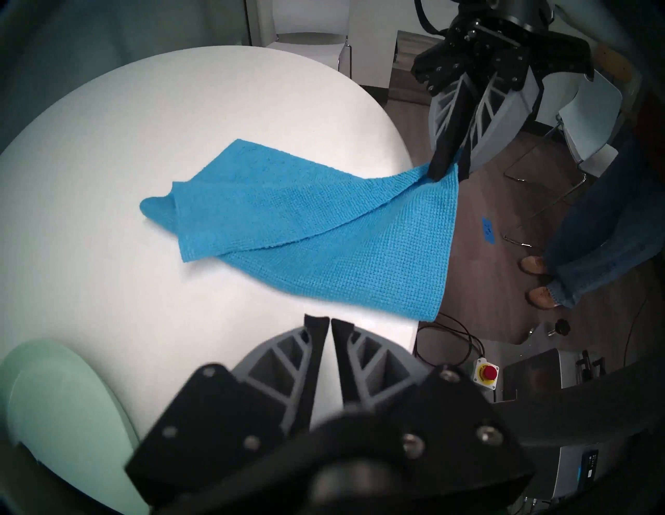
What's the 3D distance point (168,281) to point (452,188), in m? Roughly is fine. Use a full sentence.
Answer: Point (168,281) and point (452,188) are 0.20 m apart.
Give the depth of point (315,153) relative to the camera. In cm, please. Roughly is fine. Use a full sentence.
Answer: The estimated depth of point (315,153) from the camera is 25 cm.
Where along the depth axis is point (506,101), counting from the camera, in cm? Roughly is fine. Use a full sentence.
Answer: From where the picture was taken, point (506,101) is about 13 cm away.
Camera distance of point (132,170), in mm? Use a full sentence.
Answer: The range from the camera to point (132,170) is 235 mm.
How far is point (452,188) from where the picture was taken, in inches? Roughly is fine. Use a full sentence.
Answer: The camera sees point (452,188) at a depth of 6 in.
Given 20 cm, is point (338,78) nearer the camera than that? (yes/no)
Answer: no
